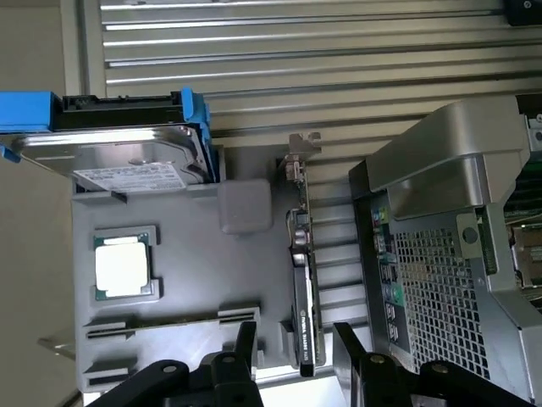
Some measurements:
Measure how far the silver end bracket at (299, 152) and the spot at pixel (113, 291) are from each other. (Unit: centimetres) Tell me briefly. The distance is about 20.1 centimetres.
How far away from the viewer does the gpu at (304, 305) sit? (Unit: centimetres) Tell me briefly. Maybe 23.5 centimetres.
Which is farther away in this picture, the silver end bracket at (299, 152) or the CPU at (124, 264)? Tell me briefly. The CPU, it's more distant.
In terms of distance to the camera, which is greater: the memory stick at (169, 319) or the hard drive at (139, 162)? Tell me briefly. That would be the memory stick.
How much larger is the depth of the spot at pixel (163, 230) than that of the spot at pixel (14, 131)? (Unit: centimetres) Tell me briefly. About 14.9 centimetres.
What's the range from the camera to the spot at pixel (378, 214)? (Unit: centimetres) Tell me briefly. Depth: 30.0 centimetres.
